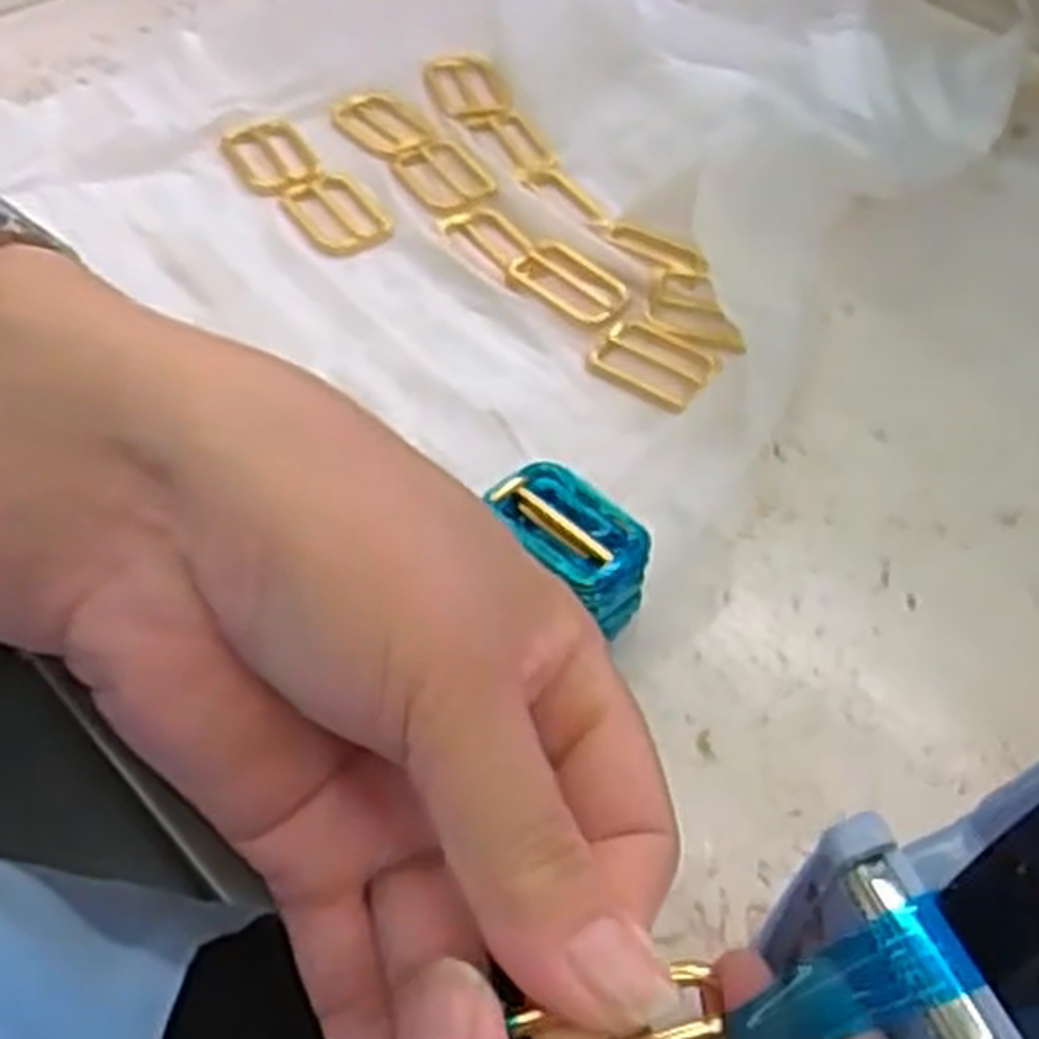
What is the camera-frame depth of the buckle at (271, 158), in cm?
51.8
